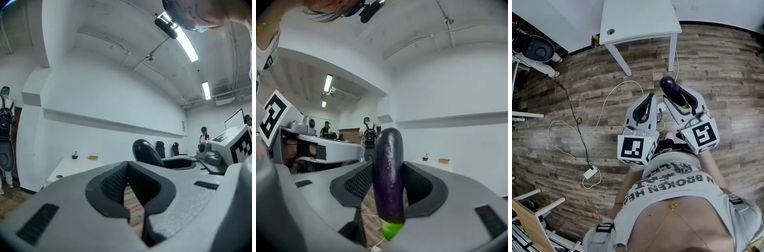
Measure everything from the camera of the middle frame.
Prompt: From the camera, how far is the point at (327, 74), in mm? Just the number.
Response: 1956

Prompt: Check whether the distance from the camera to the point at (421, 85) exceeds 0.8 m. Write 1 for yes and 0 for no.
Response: 1

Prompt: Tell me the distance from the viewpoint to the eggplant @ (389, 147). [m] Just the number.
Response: 0.101

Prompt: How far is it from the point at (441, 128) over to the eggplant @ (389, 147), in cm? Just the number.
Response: 147.5

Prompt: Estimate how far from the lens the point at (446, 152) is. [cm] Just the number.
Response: 98.4

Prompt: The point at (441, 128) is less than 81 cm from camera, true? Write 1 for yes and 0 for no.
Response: 0

